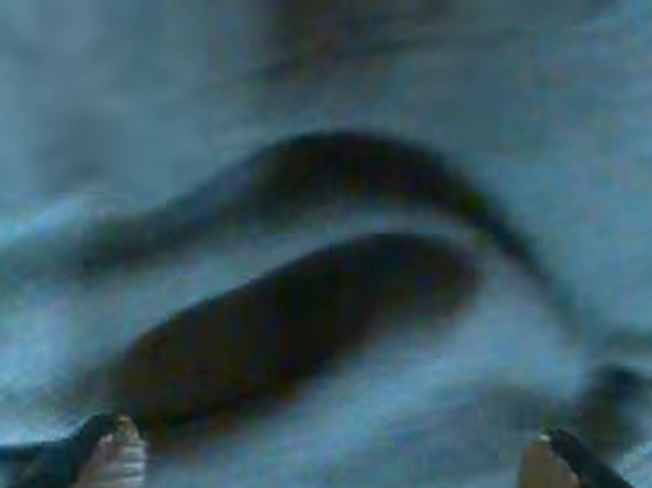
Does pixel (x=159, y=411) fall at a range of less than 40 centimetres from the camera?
yes

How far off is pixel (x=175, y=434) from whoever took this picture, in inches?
5.9

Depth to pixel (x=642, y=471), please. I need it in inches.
6.0

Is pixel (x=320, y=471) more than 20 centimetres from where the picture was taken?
no

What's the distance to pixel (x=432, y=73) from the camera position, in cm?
12.1

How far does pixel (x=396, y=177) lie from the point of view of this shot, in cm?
12.8

